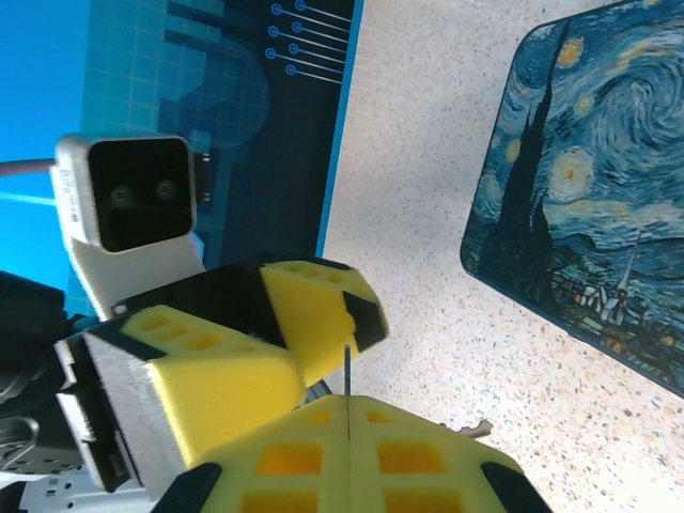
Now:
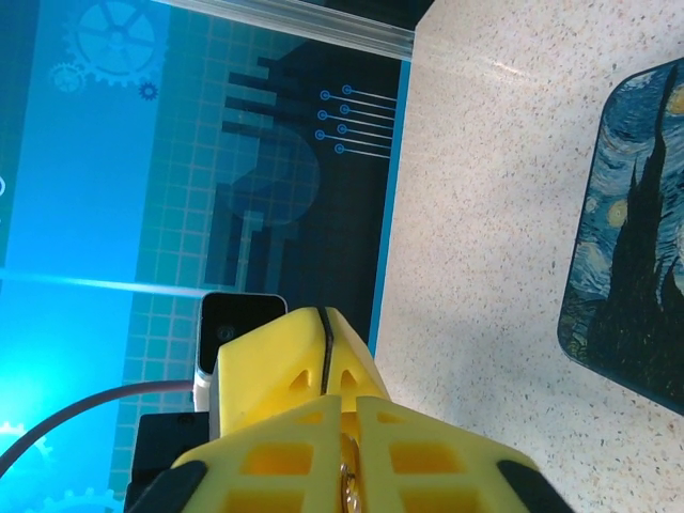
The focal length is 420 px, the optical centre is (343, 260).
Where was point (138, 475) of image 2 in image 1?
moved
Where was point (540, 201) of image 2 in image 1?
[470, 136]
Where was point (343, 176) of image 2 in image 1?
[293, 100]
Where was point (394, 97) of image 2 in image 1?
[349, 18]
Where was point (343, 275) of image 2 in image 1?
[291, 200]
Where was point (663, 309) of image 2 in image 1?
[532, 231]
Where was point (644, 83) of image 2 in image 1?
[546, 35]
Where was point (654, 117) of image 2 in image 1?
[548, 66]
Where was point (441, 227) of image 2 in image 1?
[385, 156]
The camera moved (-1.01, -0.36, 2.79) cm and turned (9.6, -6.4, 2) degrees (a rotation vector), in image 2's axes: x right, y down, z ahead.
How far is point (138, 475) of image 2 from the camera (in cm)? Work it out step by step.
Match in image 1: it moved, so can't triangulate
Depth by eye ≈ 14.3 cm
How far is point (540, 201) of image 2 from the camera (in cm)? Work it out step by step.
Match in image 1: (470, 136)
Lens distortion: small
Without the rotation = (470, 136) rotated by (-9.6, 6.4, -2) degrees = (514, 201)
Shift in x = 514 - 540 = -26 px
Pixels from centre = 514 - 343 = 171 px
Depth = (focal length · move right - pixels from centre · move ahead) / shift = (420 · (-1.01) - 171 · 2.79) / (-26) = (-424.2 - 477.09) / (-26) = -901.29 / (-26) = 34.7 cm
